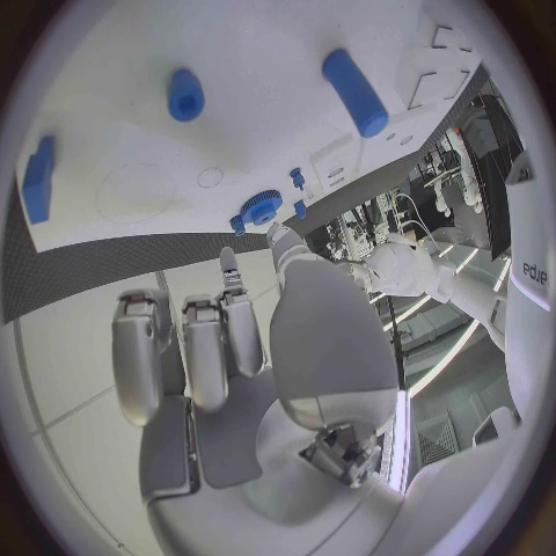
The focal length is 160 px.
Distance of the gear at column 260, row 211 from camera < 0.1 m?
no
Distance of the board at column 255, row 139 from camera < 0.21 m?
yes
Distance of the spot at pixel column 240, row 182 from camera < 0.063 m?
no
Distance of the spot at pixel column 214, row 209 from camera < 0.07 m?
no
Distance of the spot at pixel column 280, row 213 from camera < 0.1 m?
no
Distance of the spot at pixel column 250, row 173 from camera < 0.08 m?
no
